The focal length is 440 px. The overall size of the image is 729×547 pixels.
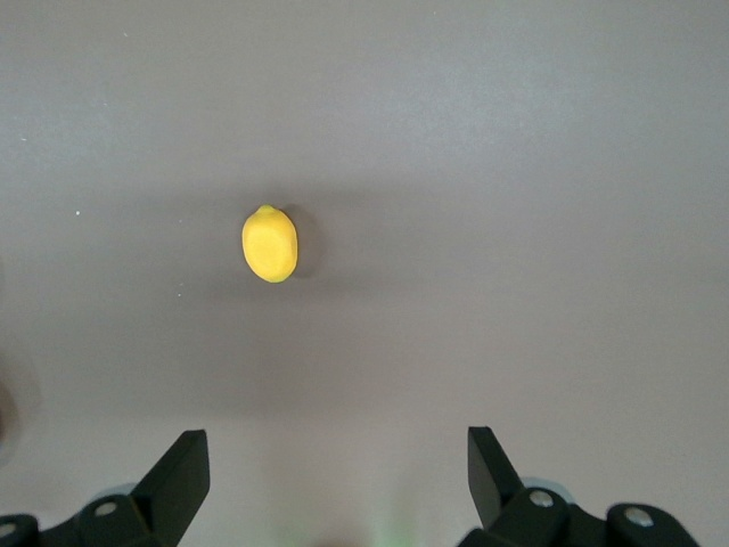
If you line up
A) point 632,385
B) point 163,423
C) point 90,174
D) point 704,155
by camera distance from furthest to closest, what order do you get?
point 163,423 > point 632,385 > point 90,174 > point 704,155

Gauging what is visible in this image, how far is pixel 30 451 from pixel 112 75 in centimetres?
56.6

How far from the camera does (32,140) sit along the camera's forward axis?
0.532m

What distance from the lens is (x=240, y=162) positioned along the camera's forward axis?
52.7 cm

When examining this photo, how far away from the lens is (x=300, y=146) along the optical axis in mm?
518

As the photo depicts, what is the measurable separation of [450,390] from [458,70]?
0.398 meters

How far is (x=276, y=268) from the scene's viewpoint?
507 millimetres

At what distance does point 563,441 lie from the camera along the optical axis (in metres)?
0.608

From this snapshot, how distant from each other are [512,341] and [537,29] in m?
0.365

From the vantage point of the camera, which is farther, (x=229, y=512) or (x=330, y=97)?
(x=229, y=512)

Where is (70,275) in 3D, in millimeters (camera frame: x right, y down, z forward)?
(-394, 0, 579)

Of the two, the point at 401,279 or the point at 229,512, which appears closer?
the point at 401,279

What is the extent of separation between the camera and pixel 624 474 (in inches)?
24.30

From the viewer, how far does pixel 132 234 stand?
1.833 feet

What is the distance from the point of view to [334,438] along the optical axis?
0.626 m

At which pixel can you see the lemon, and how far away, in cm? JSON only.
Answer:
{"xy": [270, 244], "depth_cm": 49.7}

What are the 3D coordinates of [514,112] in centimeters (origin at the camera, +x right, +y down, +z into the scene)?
(16.6, -18.4, 49.5)

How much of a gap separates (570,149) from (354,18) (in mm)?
282
